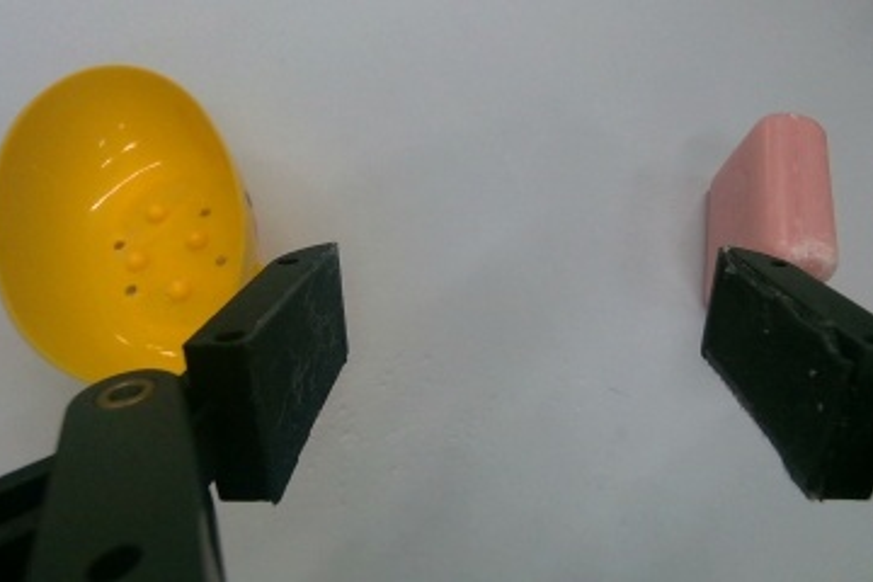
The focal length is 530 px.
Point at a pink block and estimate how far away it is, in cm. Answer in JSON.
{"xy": [777, 192], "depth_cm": 19.7}
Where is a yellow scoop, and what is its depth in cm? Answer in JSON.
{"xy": [117, 219], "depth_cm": 19.9}
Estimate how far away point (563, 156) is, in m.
0.261
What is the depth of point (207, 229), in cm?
20.1
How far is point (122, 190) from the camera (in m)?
0.201
